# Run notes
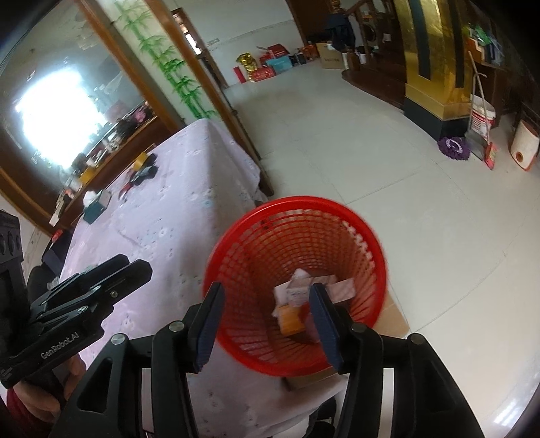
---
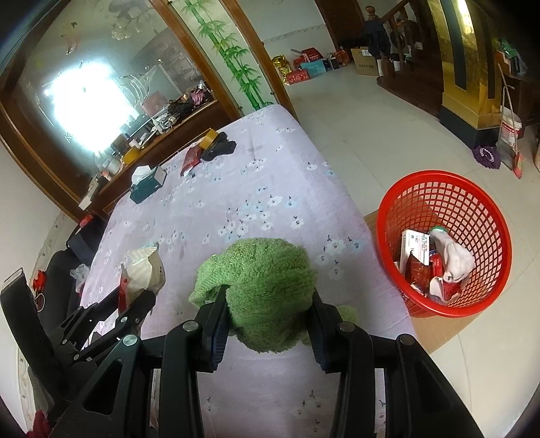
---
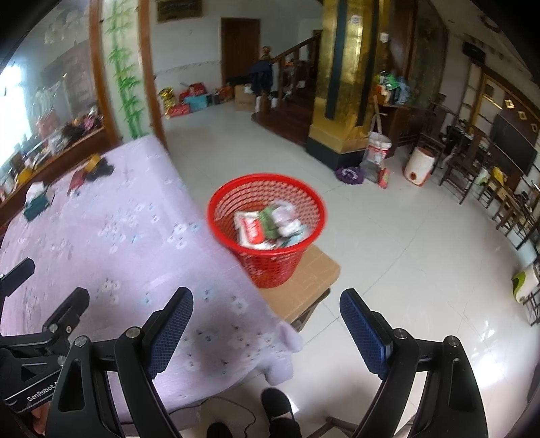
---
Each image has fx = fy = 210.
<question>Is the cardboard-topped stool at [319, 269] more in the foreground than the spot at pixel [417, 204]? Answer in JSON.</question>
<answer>{"estimate": true}</answer>
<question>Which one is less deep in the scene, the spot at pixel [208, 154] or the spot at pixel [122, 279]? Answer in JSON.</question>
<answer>{"estimate": "spot at pixel [122, 279]"}</answer>
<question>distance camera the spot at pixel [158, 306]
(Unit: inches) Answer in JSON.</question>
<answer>{"estimate_in": 10.1}</answer>
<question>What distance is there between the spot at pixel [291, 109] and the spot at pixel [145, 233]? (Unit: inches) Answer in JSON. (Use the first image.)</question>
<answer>{"estimate_in": 85.1}</answer>
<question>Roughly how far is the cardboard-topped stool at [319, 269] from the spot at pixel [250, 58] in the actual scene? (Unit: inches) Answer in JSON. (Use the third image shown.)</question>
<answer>{"estimate_in": 205.2}</answer>
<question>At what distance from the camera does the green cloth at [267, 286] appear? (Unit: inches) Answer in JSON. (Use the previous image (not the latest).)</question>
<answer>{"estimate_in": 3.6}</answer>
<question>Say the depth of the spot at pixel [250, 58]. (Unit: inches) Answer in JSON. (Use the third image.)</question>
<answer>{"estimate_in": 140.0}</answer>
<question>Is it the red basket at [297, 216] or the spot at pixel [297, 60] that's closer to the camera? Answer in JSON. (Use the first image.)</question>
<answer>{"estimate": "red basket at [297, 216]"}</answer>
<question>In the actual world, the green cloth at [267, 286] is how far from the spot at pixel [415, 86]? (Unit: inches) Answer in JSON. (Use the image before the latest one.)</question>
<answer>{"estimate_in": 109.7}</answer>
